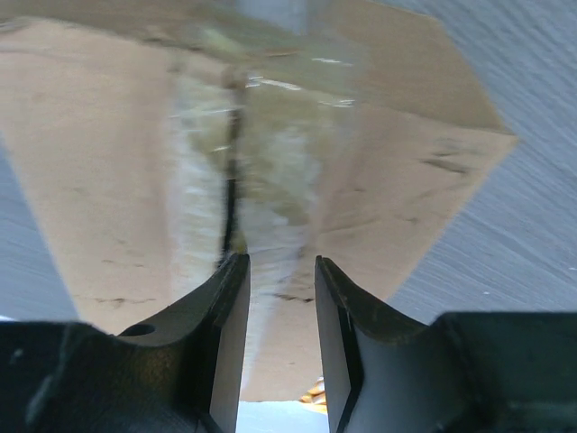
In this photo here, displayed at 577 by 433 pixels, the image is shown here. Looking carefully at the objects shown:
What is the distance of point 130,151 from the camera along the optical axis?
0.12 m

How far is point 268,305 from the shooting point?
19.4 cm

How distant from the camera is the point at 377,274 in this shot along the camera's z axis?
16.8 cm

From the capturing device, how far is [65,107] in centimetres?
10.7

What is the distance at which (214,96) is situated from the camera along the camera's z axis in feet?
0.34

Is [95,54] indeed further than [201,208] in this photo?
No

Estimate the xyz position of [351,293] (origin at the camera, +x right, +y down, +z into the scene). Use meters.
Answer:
(0.017, 0.021, 0.099)

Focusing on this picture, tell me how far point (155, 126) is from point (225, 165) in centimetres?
2.5

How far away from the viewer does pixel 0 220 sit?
1.042 feet

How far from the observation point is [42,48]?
0.308 ft

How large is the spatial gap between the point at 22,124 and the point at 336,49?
106 millimetres

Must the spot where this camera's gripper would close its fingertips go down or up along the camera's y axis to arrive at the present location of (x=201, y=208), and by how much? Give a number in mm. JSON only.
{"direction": "up", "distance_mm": 22}

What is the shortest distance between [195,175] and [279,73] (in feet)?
0.16

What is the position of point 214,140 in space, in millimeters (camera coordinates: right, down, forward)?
(-24, -25, 115)

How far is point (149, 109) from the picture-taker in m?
0.11

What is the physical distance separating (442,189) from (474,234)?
0.629 feet

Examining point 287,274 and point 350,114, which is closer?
point 350,114

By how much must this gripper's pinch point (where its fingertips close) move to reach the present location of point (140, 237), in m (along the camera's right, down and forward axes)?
(-0.063, -0.010, 0.008)

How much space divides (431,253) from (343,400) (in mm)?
257

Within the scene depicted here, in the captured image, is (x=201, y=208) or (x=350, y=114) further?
(x=201, y=208)

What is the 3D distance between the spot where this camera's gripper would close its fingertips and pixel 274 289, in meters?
0.04

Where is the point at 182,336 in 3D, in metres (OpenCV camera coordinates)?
(-0.019, 0.021, 0.064)

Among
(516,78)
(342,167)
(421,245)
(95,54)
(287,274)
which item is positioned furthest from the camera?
(516,78)

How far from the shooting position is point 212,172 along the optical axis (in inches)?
4.91

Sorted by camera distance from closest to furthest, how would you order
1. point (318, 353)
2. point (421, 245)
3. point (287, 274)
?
point (421, 245)
point (287, 274)
point (318, 353)

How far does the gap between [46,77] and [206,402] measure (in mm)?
98

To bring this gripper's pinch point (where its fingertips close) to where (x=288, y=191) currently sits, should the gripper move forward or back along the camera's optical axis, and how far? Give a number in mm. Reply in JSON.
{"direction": "back", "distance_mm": 19}
